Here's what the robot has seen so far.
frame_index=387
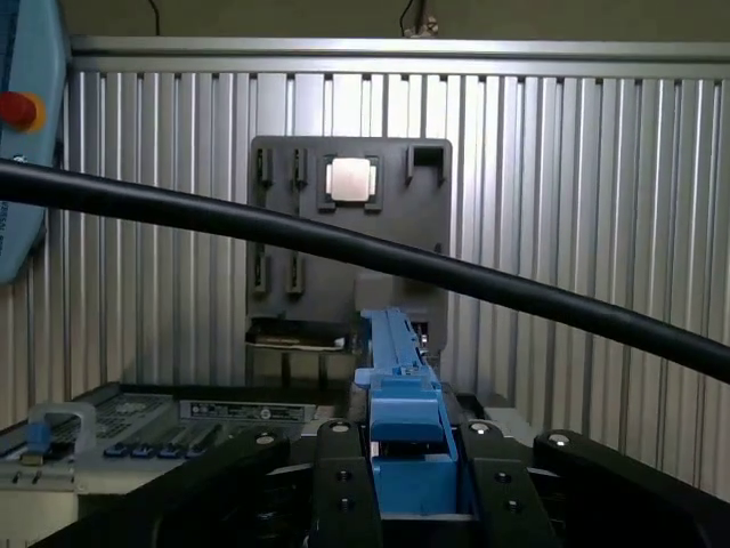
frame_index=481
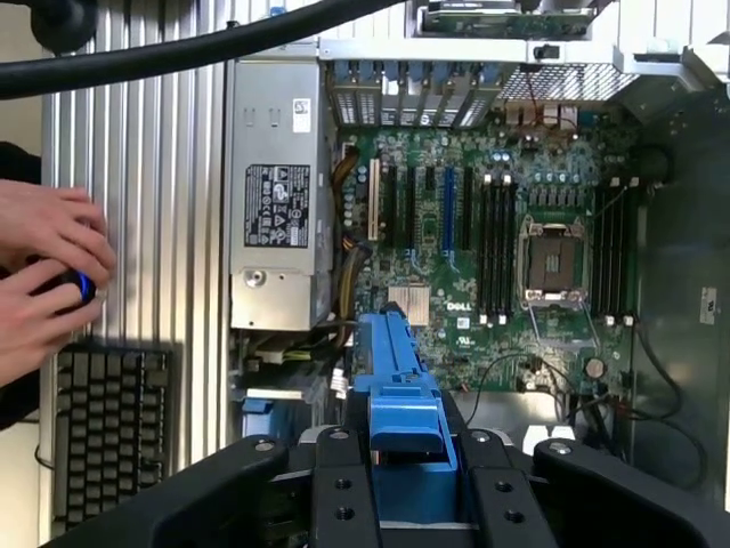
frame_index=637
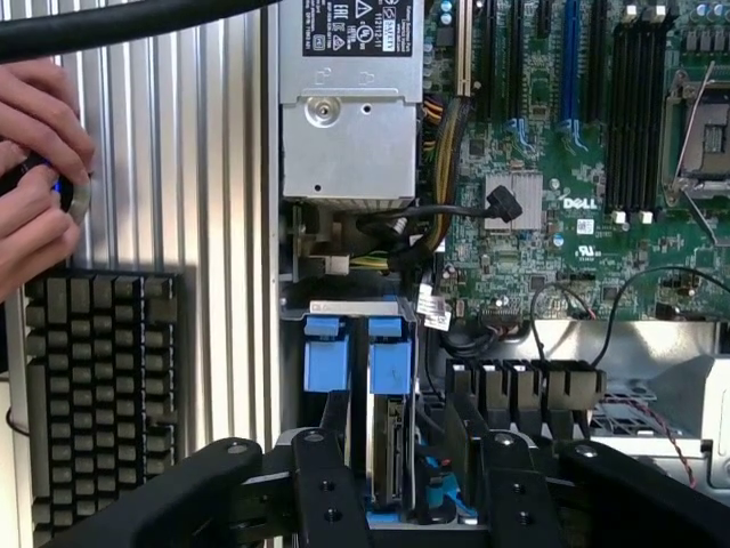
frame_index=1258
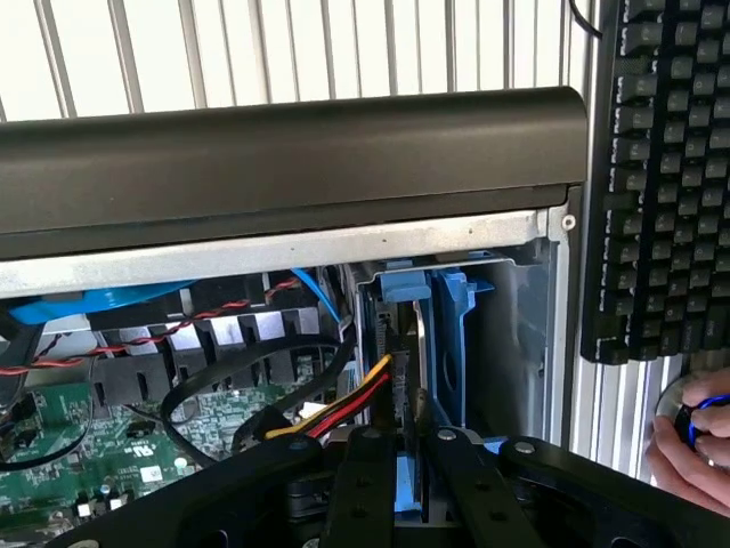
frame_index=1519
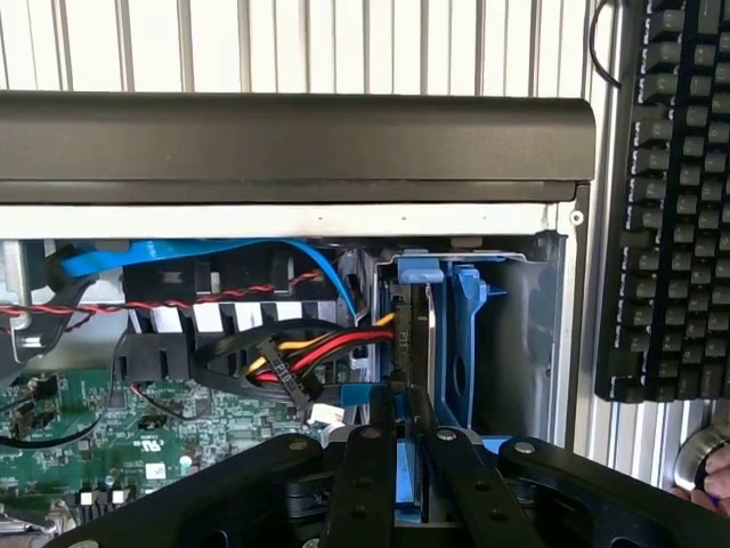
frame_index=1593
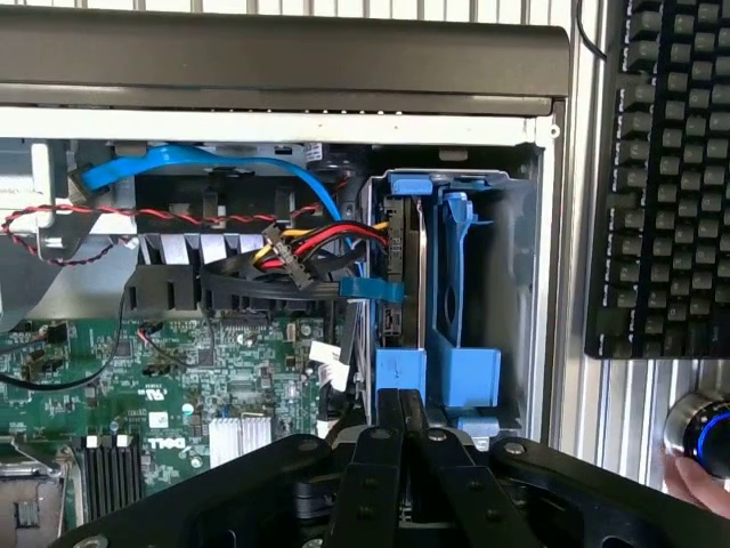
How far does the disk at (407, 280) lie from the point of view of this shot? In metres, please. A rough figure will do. The camera is 0.20 m from the disk at (407, 280).
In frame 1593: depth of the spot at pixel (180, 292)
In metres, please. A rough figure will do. Roughly 0.25 m from the viewpoint.
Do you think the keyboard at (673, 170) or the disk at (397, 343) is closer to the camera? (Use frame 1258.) The disk is in front.
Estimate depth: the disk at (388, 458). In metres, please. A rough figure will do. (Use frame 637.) That's 0.24 m.
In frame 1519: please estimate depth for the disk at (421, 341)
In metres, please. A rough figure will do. The camera is 0.18 m from the disk at (421, 341).
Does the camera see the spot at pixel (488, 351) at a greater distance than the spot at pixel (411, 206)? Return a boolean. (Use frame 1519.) true
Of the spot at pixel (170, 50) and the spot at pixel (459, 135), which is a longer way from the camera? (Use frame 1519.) The spot at pixel (170, 50) is further.
